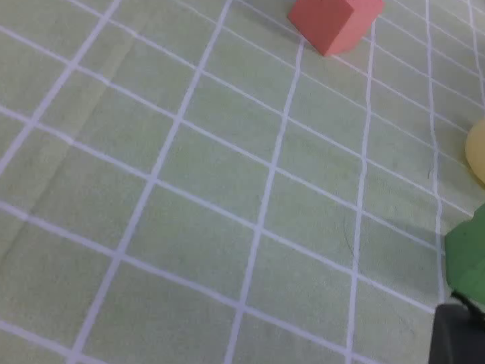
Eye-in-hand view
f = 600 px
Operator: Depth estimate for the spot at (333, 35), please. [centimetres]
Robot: 34.5 centimetres
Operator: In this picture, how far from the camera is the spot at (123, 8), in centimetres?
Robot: 29.6 centimetres
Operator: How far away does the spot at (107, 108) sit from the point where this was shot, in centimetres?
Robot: 25.1 centimetres
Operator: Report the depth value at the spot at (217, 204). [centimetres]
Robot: 24.6 centimetres
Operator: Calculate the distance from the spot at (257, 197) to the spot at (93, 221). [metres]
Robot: 0.074 metres
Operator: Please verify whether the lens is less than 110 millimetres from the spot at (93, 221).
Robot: no
